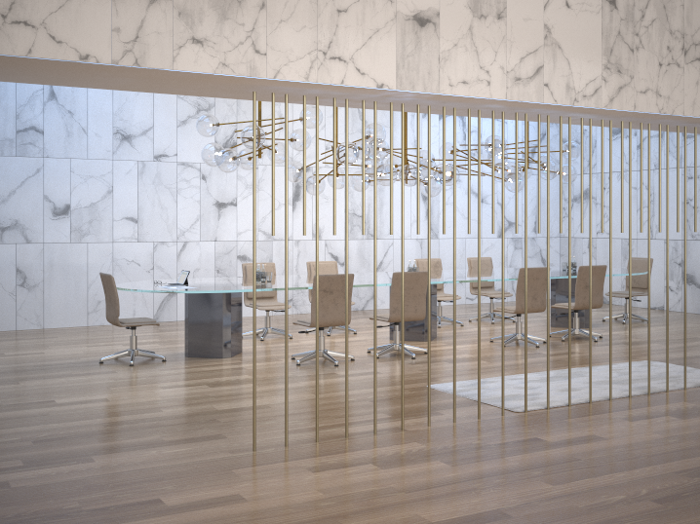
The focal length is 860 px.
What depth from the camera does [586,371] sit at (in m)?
8.93

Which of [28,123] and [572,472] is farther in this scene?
[28,123]

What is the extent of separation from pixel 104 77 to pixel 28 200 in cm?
757

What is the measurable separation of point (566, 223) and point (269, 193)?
6.44 m

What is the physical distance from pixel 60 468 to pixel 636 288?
10414 mm

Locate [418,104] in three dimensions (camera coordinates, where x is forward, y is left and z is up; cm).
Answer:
(650, -52, 119)

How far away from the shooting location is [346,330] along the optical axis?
6.27 metres

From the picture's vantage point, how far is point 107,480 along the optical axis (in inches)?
208

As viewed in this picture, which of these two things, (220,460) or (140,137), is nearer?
(220,460)

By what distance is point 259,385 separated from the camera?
833 centimetres

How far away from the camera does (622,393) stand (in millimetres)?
7814

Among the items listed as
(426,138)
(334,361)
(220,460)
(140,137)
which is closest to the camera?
(220,460)

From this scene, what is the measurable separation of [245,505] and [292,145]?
6.60m

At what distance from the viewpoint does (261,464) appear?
18.5 feet

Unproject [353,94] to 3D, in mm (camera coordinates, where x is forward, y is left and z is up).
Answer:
(6330, -25, 1234)

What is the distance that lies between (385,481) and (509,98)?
10.0ft

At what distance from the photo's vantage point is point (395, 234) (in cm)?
1557

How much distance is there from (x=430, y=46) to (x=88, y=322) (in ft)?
27.9

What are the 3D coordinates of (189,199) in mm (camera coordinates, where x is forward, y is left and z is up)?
(13661, 2536, 997)

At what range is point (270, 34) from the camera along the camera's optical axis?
5591 millimetres

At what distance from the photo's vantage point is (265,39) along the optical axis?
18.3 feet

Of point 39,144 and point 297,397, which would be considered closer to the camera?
point 297,397

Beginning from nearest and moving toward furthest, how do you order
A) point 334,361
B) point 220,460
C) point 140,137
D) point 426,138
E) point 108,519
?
1. point 108,519
2. point 220,460
3. point 334,361
4. point 140,137
5. point 426,138
